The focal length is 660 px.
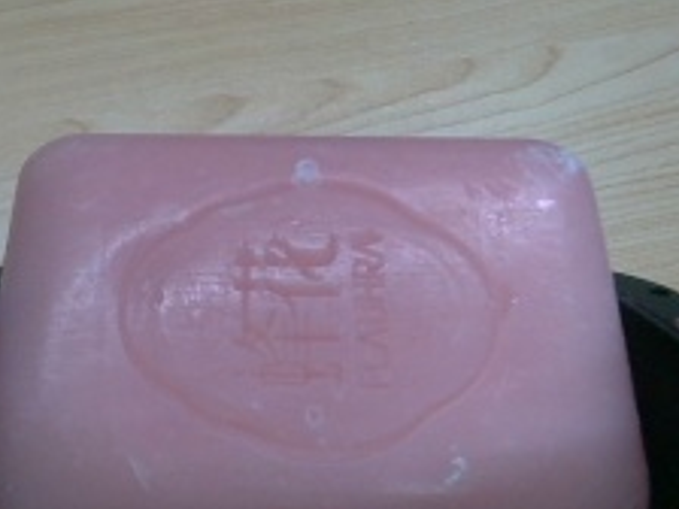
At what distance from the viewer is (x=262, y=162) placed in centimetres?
8.2

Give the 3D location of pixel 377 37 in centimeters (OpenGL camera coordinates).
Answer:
(1.2, 7.6, -23.5)

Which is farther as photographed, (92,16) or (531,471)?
(92,16)

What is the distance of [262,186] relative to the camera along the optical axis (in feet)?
0.26

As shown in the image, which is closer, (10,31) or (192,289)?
(192,289)

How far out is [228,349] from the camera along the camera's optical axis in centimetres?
7.3

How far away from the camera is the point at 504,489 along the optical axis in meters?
0.07

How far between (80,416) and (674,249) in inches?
8.39

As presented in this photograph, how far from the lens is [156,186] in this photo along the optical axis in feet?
0.26

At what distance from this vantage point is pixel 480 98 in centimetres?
23.6

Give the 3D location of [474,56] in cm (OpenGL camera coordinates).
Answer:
(4.6, 7.0, -24.2)

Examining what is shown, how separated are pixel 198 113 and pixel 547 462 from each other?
162 mm

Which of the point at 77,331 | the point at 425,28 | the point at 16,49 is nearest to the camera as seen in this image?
the point at 77,331

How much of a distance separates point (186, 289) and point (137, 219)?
1.1cm

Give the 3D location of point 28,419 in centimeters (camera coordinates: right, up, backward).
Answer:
(-3.4, -1.8, -6.8)

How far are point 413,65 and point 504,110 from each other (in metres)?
0.03

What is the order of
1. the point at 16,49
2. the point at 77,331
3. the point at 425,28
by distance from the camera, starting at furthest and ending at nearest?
the point at 425,28, the point at 16,49, the point at 77,331

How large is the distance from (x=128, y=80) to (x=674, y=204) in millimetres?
185

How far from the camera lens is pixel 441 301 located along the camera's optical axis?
0.08 meters

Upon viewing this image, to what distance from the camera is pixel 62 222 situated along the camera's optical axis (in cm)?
7.6

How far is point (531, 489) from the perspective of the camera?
0.07 m

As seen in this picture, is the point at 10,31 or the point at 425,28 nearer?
the point at 10,31
